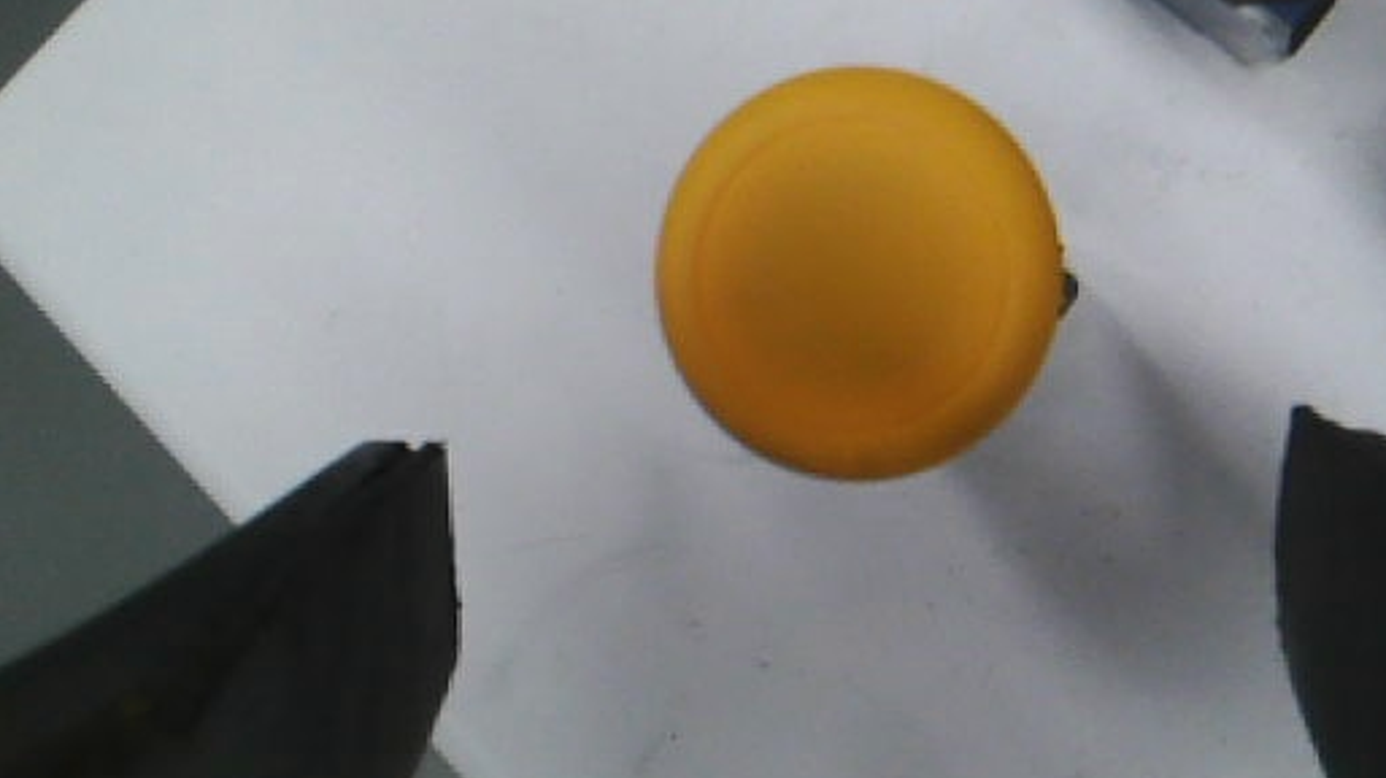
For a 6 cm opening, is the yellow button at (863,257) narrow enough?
yes

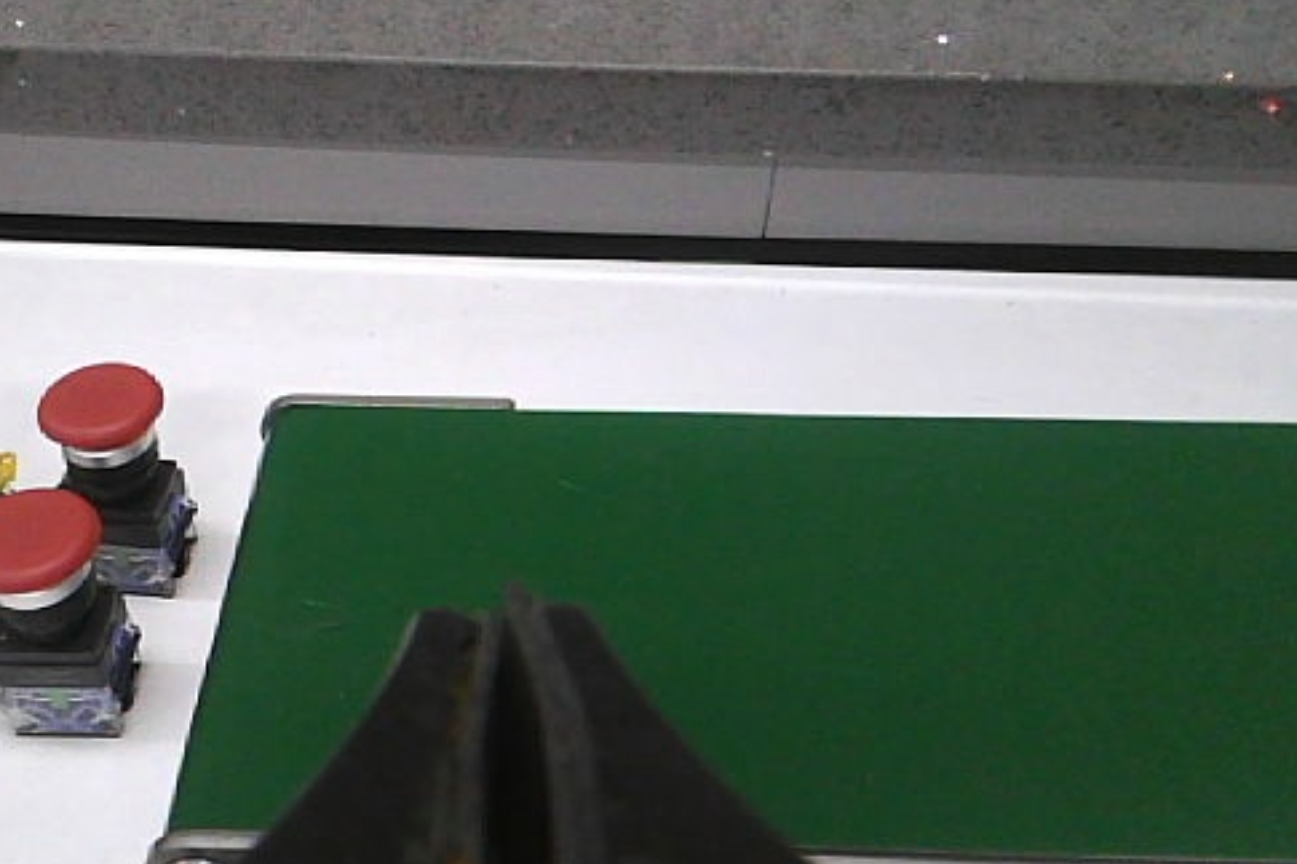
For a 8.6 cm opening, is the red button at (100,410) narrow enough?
yes

